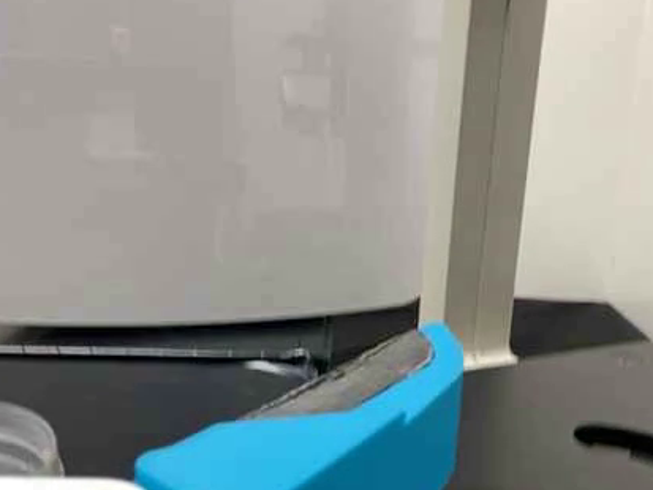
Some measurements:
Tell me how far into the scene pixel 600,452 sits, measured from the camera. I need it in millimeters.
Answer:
Its depth is about 214 mm.
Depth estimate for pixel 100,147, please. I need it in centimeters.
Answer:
Close to 36.2 cm.
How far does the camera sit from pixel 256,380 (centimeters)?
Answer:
Somewhere near 32.6 cm.
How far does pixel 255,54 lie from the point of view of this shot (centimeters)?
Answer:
Close to 37.0 cm.
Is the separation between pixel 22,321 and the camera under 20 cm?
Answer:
No
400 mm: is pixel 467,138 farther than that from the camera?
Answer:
No
